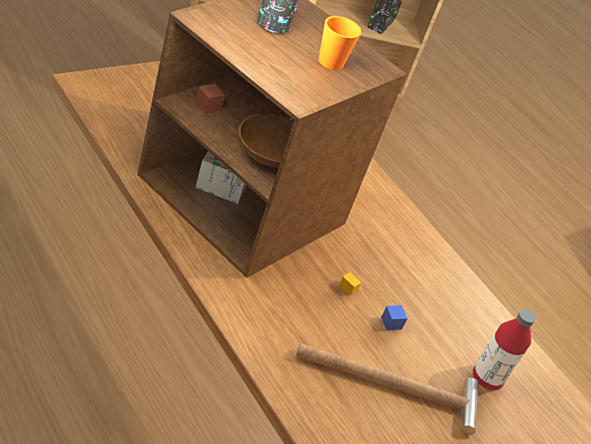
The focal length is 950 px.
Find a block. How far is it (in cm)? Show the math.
Pixel: (394, 317)
Endpoints: (381, 317), (406, 317)
Apparent size = 406 − 381 = 25 px
Actual size ≈ 4.8 cm
Distance from the camera = focal length × actual size ÷ apparent size = 950 × 4.8 ÷ 25 = 182.4 cm
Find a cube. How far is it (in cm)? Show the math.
Pixel: (210, 98)
Endpoints: (206, 113), (213, 84)
Apparent size = √((213 − 206)² + (113 − 84)²) = 30 px
Actual size ≈ 5.7 cm
Distance from the camera = focal length × actual size ÷ apparent size = 950 × 5.7 ÷ 30 = 180.5 cm
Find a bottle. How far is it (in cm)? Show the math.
Pixel: (504, 351)
Endpoints: (492, 339), (521, 358)
Apparent size = √((521 − 492)² + (358 − 339)²) = 35 px
Actual size ≈ 6.1 cm
Distance from the camera = focal length × actual size ÷ apparent size = 950 × 6.1 ÷ 35 = 165.6 cm
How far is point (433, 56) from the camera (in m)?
4.169
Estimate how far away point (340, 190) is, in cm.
186.0
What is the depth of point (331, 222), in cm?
193.4
